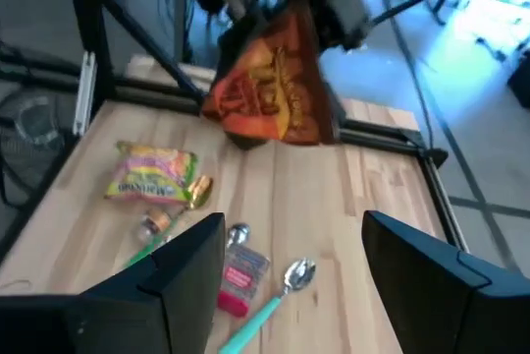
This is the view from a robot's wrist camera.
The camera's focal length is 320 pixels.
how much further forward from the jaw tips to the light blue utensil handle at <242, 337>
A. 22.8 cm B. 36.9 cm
A
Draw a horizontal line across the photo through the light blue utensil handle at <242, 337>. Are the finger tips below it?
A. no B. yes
A
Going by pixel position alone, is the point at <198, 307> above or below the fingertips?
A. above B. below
B
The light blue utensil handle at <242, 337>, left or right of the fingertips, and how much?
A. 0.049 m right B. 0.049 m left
B
